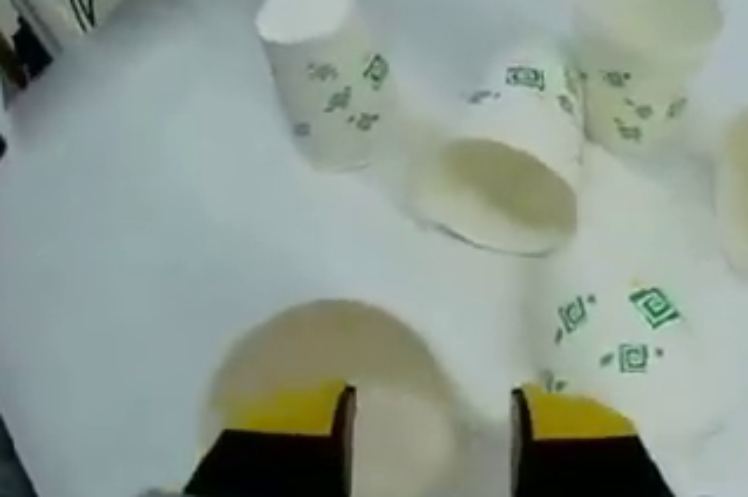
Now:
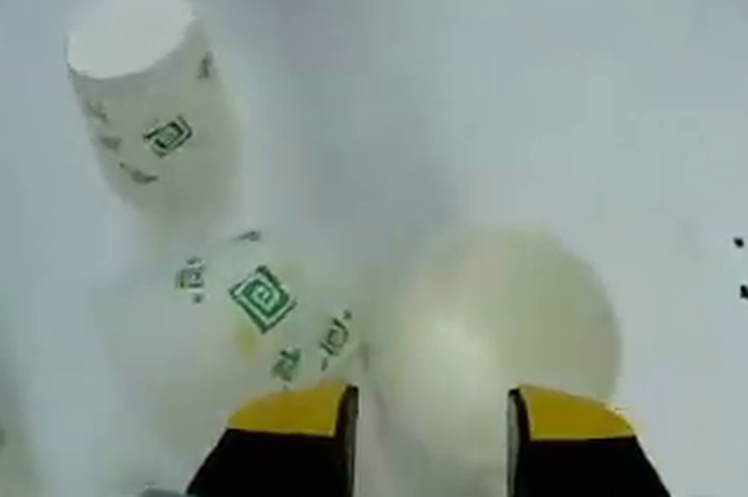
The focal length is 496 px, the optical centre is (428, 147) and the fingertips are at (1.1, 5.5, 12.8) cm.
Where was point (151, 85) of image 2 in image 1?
[349, 33]
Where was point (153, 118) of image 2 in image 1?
[364, 55]
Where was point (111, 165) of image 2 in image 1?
[334, 132]
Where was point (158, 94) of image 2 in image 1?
[356, 37]
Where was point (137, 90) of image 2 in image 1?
[343, 39]
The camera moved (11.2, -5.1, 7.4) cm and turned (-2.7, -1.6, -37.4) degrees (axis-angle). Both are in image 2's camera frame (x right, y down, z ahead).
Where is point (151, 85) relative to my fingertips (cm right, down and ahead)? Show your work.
Match in image 1: (349, 33)
Lens distortion: too large to triangulate
Estimated depth ≈ 15.0 cm
Right of the camera ≈ -9.5 cm
Down from the camera ≈ -2.1 cm
From the fingertips = (right, down, depth) - fingertips = (-9.5, -2.1, 15.0) - (1.1, 5.5, 12.8) = (-10.6, -7.6, 2.2) cm
Would the fingertips close on that exact spot? no
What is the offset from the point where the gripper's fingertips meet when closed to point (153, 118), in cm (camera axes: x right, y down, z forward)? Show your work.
Match in image 1: (364, 55)
Lens distortion: too large to triangulate
Estimated depth ≈ 16.0 cm
Right of the camera ≈ -10.0 cm
Down from the camera ≈ -1.1 cm
From the fingertips = (right, down, depth) - fingertips = (-10.0, -1.1, 16.0) - (1.1, 5.5, 12.8) = (-11.1, -6.6, 3.2) cm
Would the fingertips close on that exact spot? no
